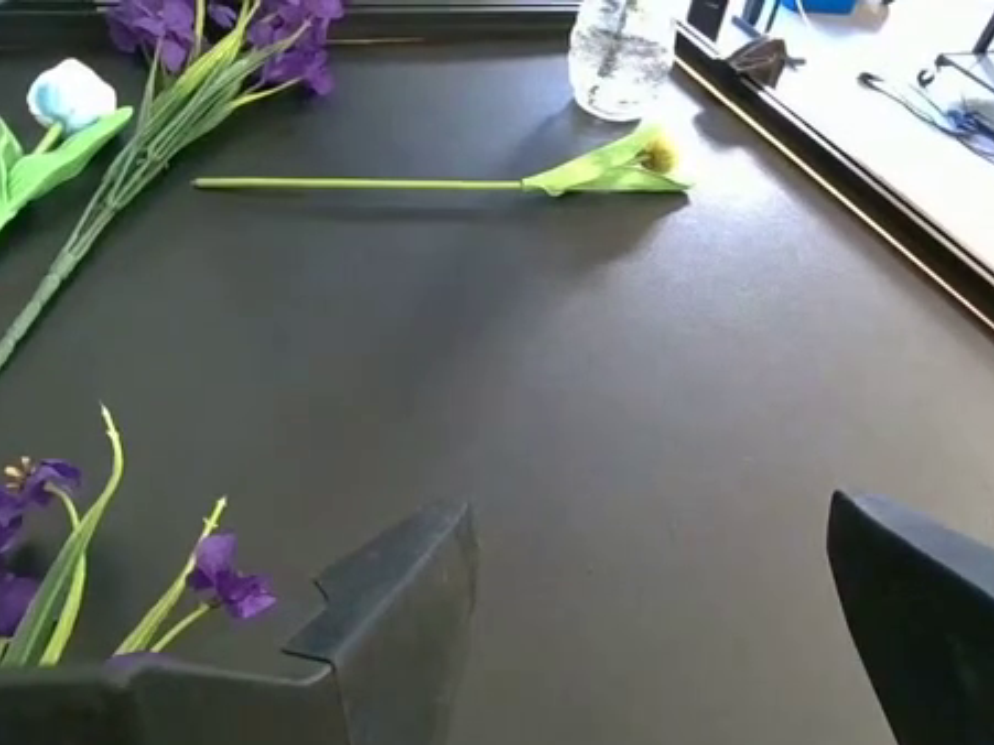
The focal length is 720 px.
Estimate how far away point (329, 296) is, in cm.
34.6
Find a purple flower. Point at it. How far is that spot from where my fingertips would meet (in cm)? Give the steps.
Where the fingertips would meet: at (672, 521), depth ~ 10.9 cm
Purple flower: at (234, 591), depth ~ 20.5 cm
Ahead = object depth - fingertip depth = 20.5 - 10.9 = 9.6 cm
Right of the fingertips ~ -11.7 cm
Down from the fingertips ~ 3.7 cm
Straight-line distance = sqrt(ahead**2 + right**2 + down**2) = sqrt(9.6**2 + (-11.7)**2 + 3.7**2) = 15.6 cm
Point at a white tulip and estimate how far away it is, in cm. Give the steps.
Pixel: (69, 95)
Edge pixels: (35, 116), (100, 79)
Apparent size = sqrt((100 - 35)**2 + (116 - 79)**2) = 75 px
True size ~ 3.7 cm
Depth = focal length * true size / apparent size = 720 * 3.7 / 75 = 35.5 cm
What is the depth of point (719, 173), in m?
0.512
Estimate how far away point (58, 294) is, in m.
0.312
